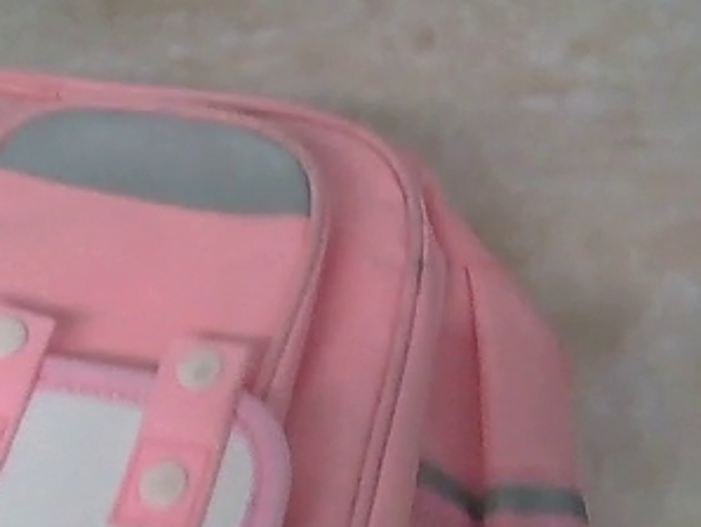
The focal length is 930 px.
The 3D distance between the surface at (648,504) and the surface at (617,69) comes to 8.8 inches.
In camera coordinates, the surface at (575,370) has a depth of 14.4 inches.
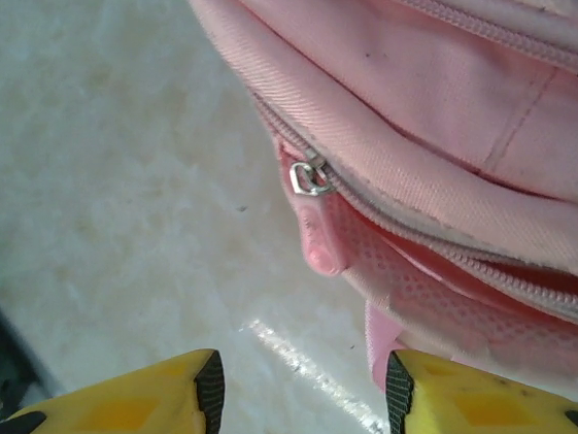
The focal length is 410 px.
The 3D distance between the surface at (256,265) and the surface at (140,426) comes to 6.6 inches.
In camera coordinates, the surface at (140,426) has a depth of 2.5 inches.
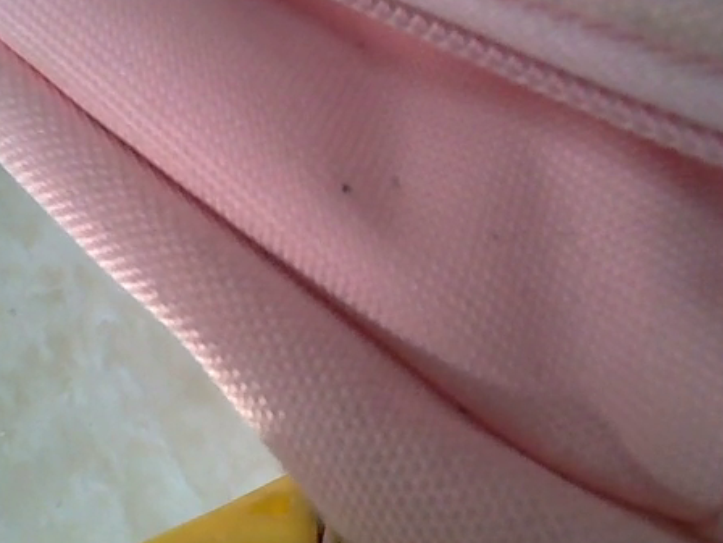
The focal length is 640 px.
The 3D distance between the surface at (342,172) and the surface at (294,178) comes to 0.2 inches.
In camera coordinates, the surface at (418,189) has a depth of 2.5 inches.
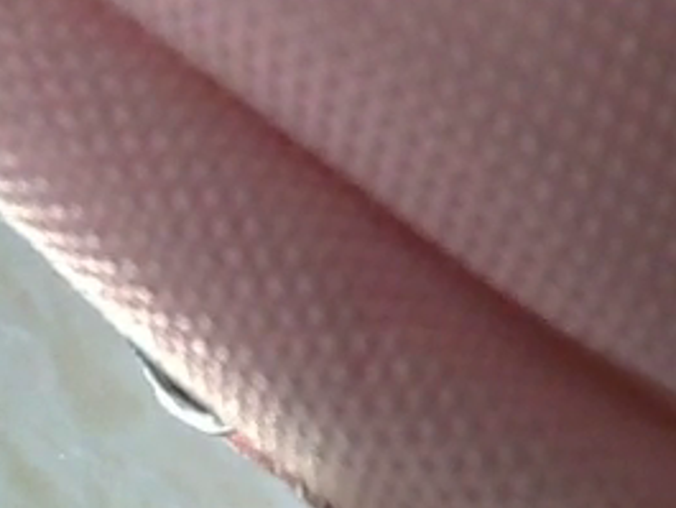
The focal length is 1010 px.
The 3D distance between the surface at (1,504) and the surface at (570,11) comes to 8.8 inches.
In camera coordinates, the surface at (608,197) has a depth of 2.4 inches.
